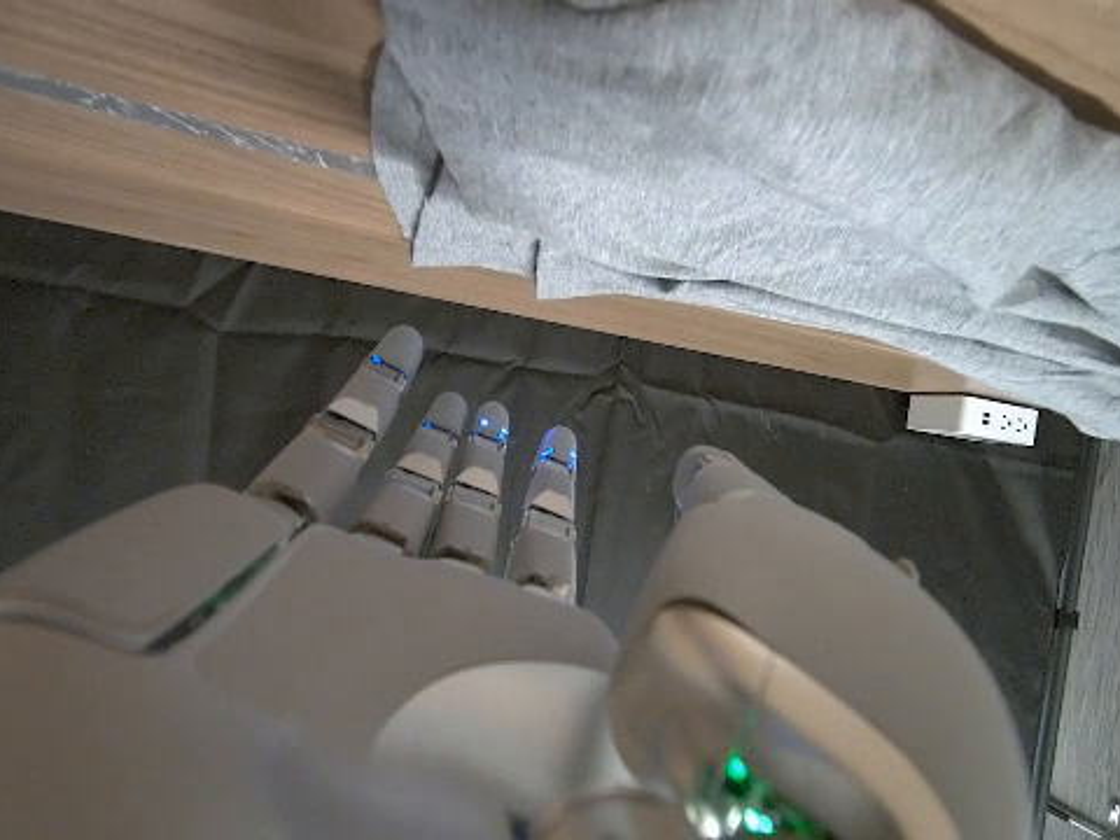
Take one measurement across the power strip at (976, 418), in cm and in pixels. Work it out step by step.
True size ≈ 15.3 cm
Opposite edges: (911, 409), (1033, 426)
Apparent size = √((1033 − 911)² + (426 − 409)²) = 123 px
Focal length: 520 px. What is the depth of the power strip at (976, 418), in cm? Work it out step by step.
Distance from the camera = focal length × true size / apparent size = 520 × 15.3 / 123 = 64.7 cm
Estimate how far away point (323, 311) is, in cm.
48.0
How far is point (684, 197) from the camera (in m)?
0.199
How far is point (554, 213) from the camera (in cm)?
21.4
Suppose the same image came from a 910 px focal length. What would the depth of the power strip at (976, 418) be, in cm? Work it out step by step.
Distance from the camera = focal length × true size / apparent size = 910 × 15.3 / 123 = 113.2 cm
